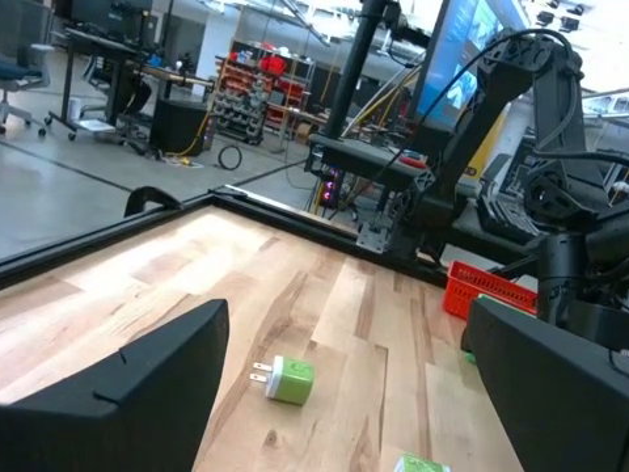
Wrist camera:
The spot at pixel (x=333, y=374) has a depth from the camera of 0.410m.
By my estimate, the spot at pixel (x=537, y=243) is 0.455m from the camera.
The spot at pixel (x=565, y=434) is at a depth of 0.072m.
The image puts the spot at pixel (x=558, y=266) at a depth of 0.408m.
